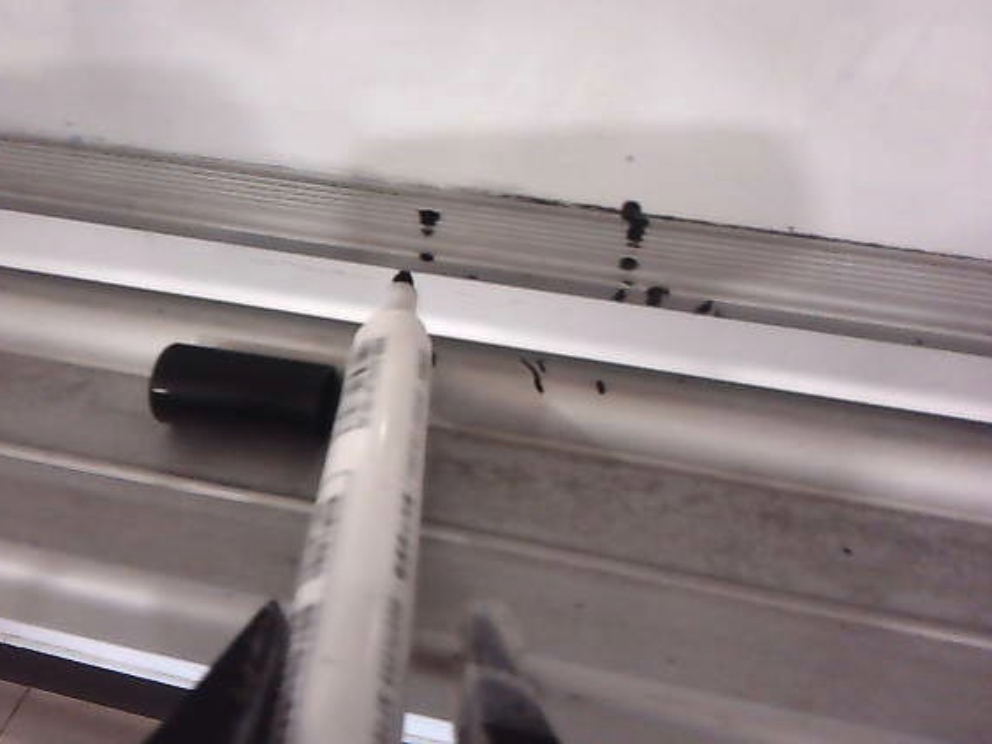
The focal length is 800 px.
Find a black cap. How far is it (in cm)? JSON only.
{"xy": [243, 384], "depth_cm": 14.7}
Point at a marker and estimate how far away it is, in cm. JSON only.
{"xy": [366, 507], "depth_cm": 9.6}
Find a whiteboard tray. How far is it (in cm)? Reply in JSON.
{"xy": [714, 482], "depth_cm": 13.9}
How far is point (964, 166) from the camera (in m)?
0.127
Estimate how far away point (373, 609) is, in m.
0.088
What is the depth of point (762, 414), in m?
0.145
